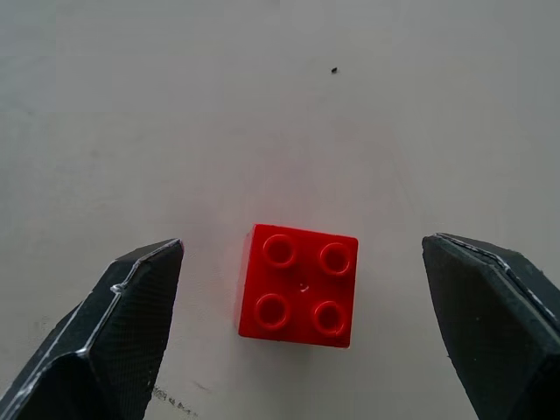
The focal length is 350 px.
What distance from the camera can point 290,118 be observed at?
5.54 inches

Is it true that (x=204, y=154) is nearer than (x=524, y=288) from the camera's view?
No

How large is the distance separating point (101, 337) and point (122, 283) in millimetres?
12

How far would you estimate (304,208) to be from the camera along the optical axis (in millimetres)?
134

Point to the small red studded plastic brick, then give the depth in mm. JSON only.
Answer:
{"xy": [301, 286], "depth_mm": 104}

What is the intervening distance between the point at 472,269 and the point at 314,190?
71 millimetres

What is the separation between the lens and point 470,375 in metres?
0.075

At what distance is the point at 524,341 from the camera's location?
60mm

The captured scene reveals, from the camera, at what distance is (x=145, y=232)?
4.75 inches

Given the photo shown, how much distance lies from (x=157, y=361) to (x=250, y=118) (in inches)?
3.65

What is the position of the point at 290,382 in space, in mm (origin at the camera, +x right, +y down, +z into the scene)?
(5, 59, 117)

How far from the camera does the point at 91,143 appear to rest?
12.2cm

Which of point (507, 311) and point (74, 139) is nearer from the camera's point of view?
point (507, 311)

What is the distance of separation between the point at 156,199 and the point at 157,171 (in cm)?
1.0

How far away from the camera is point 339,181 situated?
14.0cm

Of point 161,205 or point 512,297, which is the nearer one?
point 512,297

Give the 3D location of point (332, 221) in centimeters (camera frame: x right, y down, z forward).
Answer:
(2.2, 0.5, 13.4)

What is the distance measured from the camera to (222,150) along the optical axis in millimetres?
132
